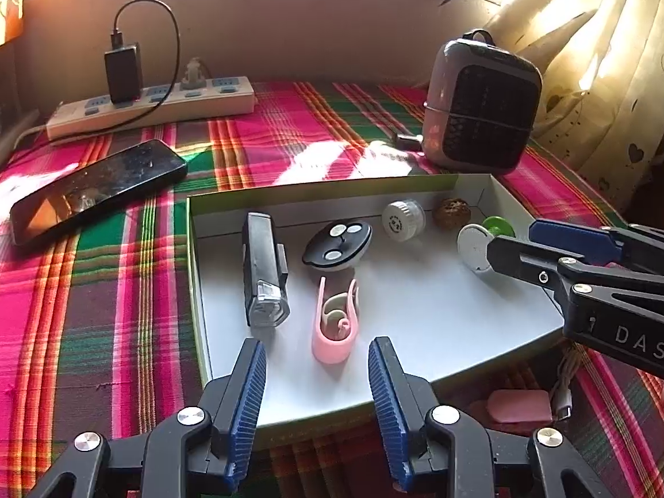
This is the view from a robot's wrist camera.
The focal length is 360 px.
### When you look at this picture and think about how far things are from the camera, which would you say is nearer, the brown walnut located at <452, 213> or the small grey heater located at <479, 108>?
That's the brown walnut.

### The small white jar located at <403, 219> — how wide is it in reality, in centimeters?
It's about 3.0 centimeters across.

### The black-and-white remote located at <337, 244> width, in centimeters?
3.9 centimeters, roughly.

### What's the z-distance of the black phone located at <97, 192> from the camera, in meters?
The camera is 0.241 meters from the black phone located at <97, 192>.

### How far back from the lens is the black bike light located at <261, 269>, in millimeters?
About 180 millimeters.

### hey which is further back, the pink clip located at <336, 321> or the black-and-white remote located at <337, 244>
It would be the black-and-white remote.

